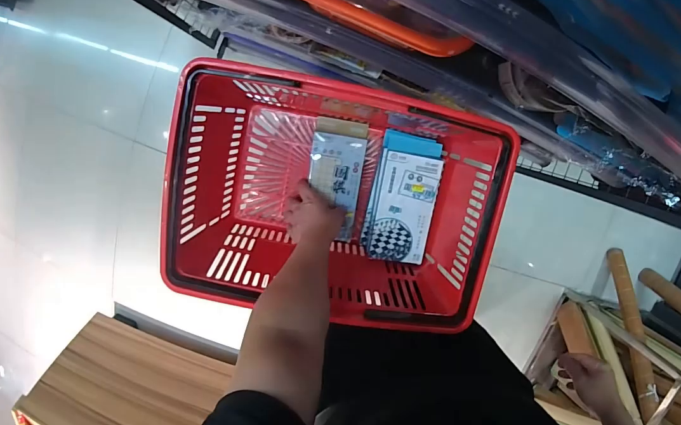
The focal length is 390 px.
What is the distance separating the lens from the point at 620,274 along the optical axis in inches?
47.98

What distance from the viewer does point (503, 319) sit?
4.598ft

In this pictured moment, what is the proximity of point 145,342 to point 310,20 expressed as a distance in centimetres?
102.8

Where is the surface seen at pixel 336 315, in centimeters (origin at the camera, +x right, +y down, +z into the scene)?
(-1.0, 14.8, 55.8)

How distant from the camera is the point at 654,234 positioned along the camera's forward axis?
1512mm

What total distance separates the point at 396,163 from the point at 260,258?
0.930 feet

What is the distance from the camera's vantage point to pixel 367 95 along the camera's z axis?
50.2 cm

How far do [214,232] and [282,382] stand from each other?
393 millimetres

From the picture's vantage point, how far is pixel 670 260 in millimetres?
1374

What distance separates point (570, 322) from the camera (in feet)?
4.096

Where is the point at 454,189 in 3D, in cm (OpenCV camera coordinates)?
(20.0, -4.0, 67.1)

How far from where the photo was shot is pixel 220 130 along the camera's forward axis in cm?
60.4

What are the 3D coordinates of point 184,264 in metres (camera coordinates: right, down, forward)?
(-0.233, 0.074, 0.538)

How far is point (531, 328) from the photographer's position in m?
1.405

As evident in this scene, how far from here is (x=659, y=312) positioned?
1.303 meters
